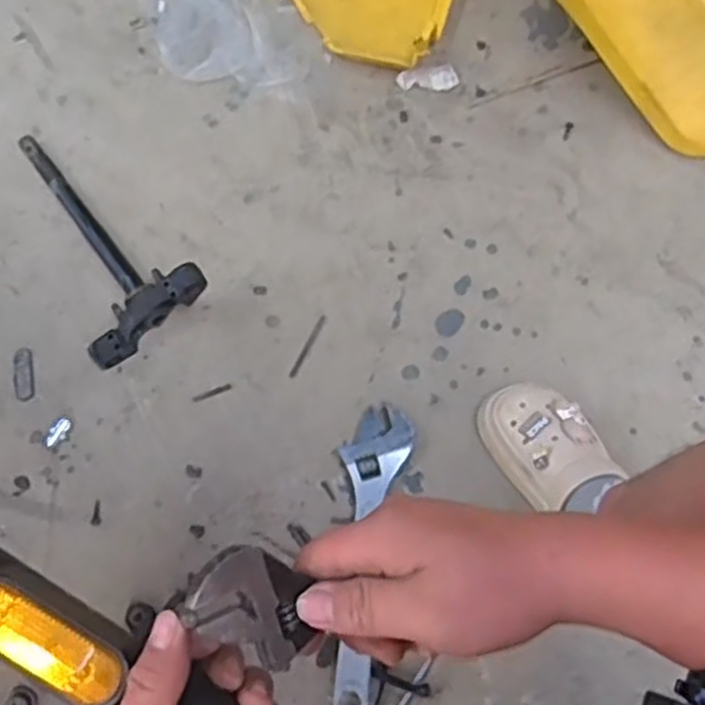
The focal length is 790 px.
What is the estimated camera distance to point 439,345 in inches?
40.17

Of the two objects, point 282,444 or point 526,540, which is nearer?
point 526,540

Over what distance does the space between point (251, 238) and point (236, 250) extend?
0.089ft

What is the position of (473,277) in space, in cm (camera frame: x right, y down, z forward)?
(16.3, -9.9, 105.7)

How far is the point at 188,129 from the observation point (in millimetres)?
1168

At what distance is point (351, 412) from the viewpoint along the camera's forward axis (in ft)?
3.242

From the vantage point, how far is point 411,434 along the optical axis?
956 mm

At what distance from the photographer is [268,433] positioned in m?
0.984

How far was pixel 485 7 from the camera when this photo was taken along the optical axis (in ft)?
4.006

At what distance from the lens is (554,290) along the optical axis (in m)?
1.043

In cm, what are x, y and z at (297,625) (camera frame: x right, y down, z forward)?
(-2.4, 12.2, 35.1)

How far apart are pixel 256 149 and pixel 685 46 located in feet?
1.958

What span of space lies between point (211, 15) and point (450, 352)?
655 millimetres

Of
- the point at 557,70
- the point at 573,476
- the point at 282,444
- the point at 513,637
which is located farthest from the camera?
the point at 557,70

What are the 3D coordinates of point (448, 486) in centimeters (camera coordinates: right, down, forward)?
(11.7, 16.5, 96.0)

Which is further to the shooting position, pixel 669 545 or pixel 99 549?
pixel 99 549

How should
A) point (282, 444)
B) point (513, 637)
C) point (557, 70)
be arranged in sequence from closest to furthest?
point (513, 637), point (282, 444), point (557, 70)

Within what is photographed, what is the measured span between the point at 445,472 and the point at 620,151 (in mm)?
524

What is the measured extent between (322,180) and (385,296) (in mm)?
203

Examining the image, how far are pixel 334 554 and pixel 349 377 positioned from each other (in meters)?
0.661

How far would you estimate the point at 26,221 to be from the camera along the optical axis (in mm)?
1111

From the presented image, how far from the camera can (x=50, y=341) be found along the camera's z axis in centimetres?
104.3

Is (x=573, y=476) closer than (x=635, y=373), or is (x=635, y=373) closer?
(x=573, y=476)
